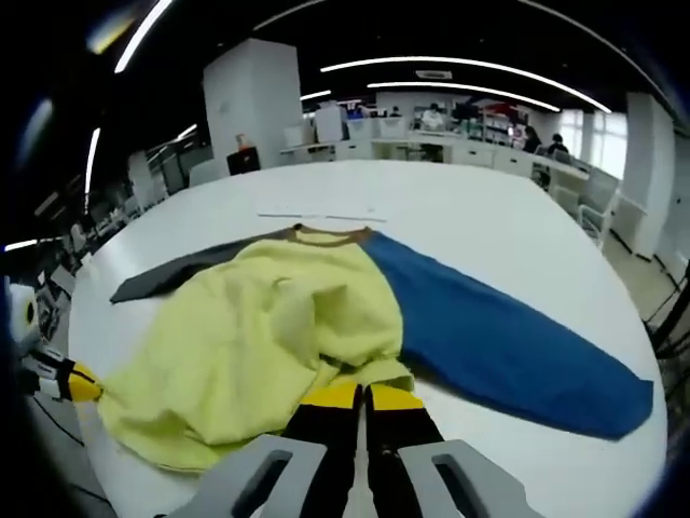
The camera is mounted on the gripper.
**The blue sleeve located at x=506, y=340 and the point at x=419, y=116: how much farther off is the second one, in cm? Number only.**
397

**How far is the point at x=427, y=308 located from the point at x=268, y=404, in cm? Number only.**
15

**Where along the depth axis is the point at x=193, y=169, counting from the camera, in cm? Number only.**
137

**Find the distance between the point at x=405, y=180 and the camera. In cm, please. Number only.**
57

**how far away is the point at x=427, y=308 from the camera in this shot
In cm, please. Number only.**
20

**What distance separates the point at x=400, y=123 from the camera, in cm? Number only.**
187

